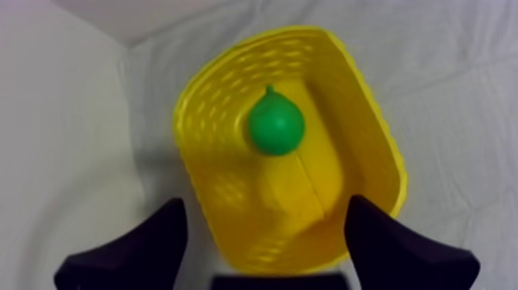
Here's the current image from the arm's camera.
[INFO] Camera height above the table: 382 millimetres.
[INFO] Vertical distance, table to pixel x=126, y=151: 17 millimetres.
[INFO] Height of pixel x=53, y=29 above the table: 169 millimetres.
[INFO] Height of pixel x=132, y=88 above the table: 0 millimetres.
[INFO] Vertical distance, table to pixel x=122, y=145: 24 millimetres.
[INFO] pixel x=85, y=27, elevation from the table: 103 millimetres.
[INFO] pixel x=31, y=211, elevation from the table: 208 millimetres.
